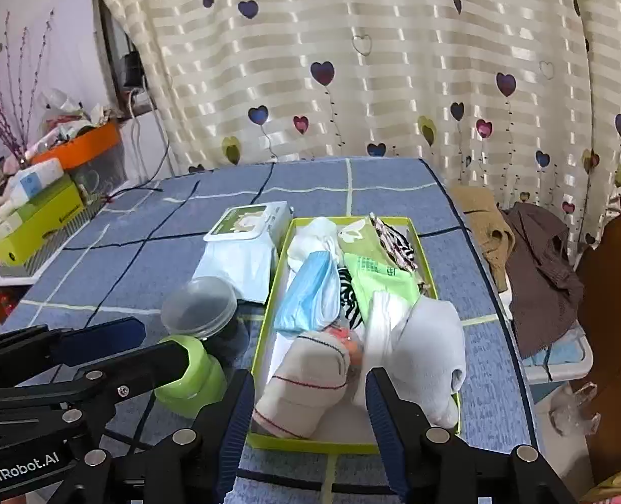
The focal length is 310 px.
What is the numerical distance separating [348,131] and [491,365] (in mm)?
644

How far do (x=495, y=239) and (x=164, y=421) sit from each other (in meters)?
0.60

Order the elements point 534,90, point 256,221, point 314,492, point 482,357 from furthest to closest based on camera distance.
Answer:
point 534,90
point 256,221
point 482,357
point 314,492

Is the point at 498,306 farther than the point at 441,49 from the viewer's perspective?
No

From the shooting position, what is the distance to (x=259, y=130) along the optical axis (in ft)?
2.25

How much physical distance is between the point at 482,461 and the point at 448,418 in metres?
0.12

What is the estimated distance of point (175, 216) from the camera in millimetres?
544

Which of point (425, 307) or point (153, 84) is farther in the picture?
point (153, 84)

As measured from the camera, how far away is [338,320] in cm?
25.1

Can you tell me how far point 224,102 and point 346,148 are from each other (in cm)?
32.5

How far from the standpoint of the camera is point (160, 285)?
0.38 meters

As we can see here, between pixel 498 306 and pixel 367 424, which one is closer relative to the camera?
pixel 367 424

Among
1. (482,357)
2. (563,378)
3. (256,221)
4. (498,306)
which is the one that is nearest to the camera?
(482,357)

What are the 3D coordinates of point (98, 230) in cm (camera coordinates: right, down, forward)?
(-45.9, -6.3, 56.2)

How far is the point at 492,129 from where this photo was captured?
2.174 feet

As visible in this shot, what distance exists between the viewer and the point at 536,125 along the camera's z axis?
62.2 centimetres

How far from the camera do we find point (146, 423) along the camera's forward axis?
0.714ft

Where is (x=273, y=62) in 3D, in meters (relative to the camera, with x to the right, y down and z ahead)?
(-0.082, -0.447, 0.625)

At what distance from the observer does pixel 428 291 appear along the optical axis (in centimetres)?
28.5

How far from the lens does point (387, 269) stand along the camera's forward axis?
0.913 ft

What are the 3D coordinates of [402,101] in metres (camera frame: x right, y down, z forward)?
(0.217, -0.366, 0.658)

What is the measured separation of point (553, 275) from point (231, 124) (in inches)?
33.71

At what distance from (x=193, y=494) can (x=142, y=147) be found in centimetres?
99.9
